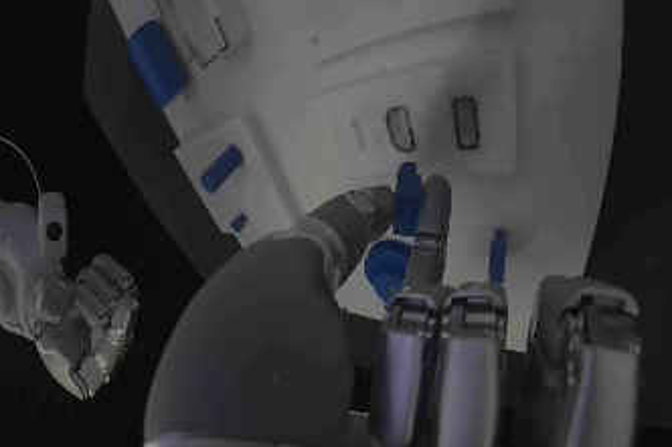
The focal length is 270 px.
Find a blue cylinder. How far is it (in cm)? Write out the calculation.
Position in the image: (231, 156)
Opposite edges: (204, 188), (240, 152)
Span in pixels = sqrt((240 - 204)^2 + (188 - 152)^2) = 51 px
True span: about 3.8 cm
Depth = focal length * true span / span in pixels = 270 * 3.8 / 51 = 20.1 cm
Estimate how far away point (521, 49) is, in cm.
9.8
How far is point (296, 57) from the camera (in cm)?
15.1
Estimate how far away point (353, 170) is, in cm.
18.0
